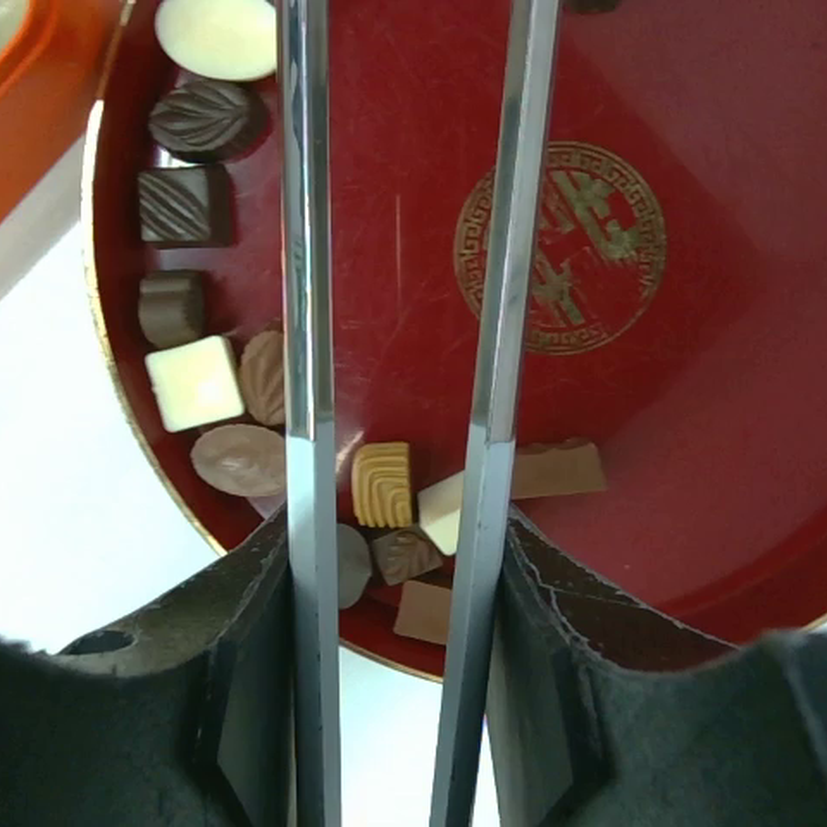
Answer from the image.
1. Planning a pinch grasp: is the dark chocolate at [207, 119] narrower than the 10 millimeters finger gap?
no
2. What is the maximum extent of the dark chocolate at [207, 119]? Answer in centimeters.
Best guess, 3.6 centimeters.
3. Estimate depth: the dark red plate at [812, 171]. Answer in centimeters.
Somewhere near 24.2 centimeters.
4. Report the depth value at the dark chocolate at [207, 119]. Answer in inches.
That's 9.1 inches.
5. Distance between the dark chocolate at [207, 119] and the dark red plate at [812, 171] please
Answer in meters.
roughly 0.195 meters
